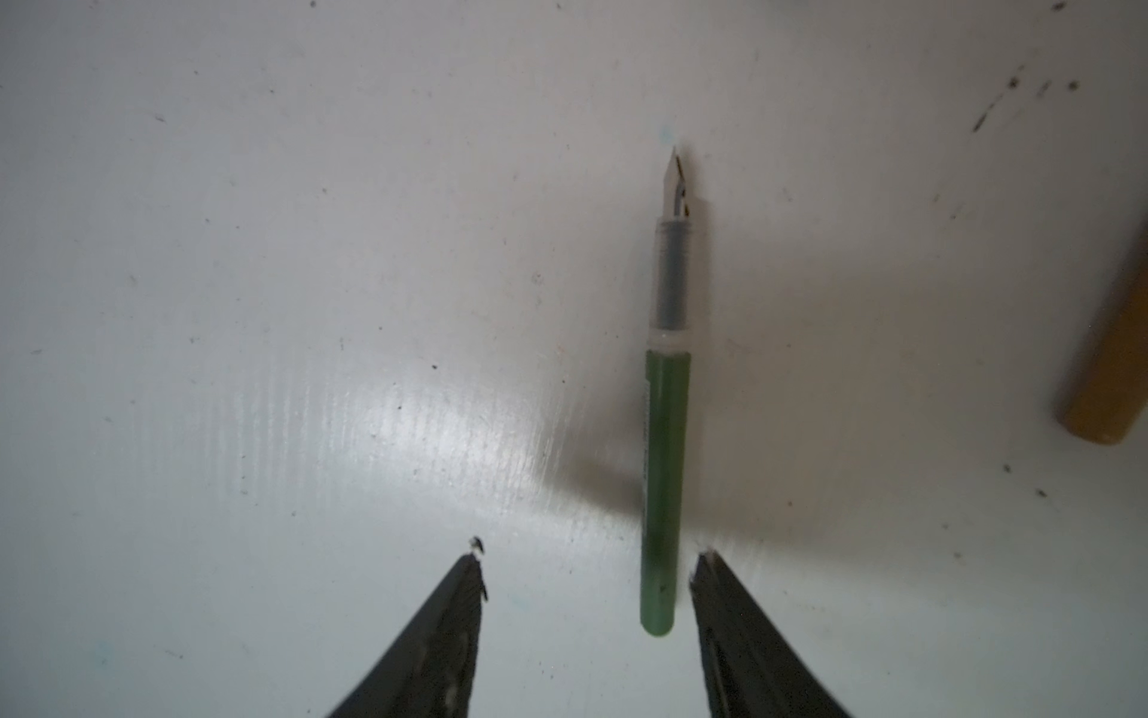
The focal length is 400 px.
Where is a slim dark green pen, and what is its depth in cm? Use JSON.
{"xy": [667, 472], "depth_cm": 11.1}
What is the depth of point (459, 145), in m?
0.108
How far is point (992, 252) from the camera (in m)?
0.101
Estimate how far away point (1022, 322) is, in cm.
10.3
